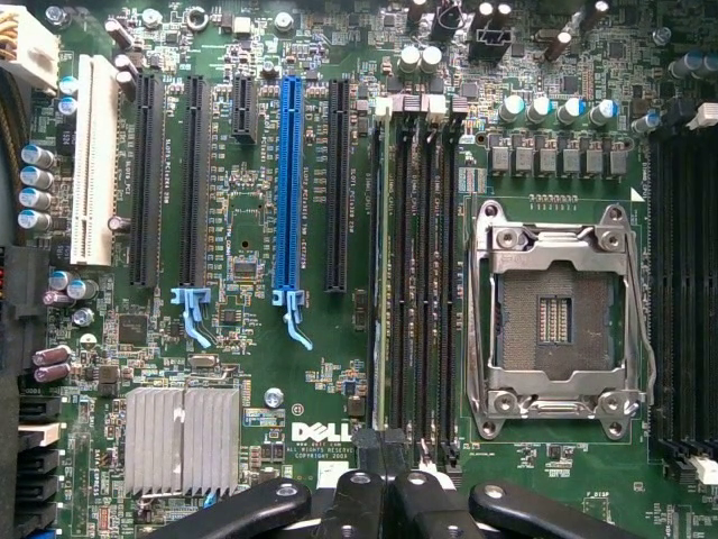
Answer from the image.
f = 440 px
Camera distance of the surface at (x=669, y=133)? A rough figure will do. Roughly 19 cm.
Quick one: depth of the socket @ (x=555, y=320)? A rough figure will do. That's 19 cm.
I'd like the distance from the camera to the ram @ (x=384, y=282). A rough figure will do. It's roughly 19 cm from the lens.
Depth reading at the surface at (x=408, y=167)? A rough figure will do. Somewhere near 19 cm.
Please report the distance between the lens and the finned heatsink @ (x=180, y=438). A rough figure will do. That's 18 cm.
